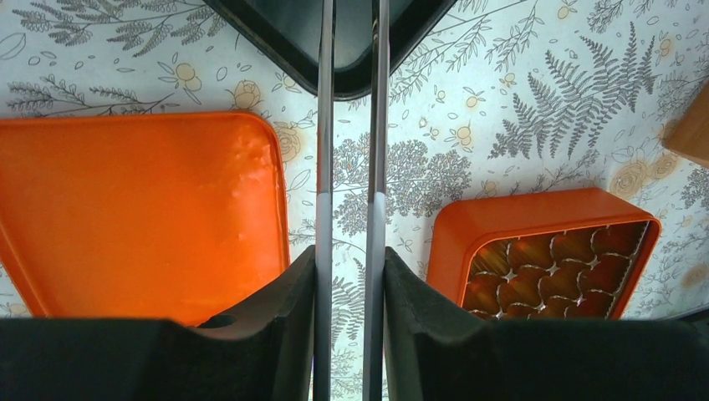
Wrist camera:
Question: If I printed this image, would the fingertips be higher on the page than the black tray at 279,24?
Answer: no

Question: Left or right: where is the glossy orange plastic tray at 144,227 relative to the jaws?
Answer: left

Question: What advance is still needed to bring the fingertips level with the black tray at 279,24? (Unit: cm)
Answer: 14.5 cm

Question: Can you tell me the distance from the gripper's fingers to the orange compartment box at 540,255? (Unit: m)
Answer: 0.229 m

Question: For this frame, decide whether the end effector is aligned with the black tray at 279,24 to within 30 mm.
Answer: no

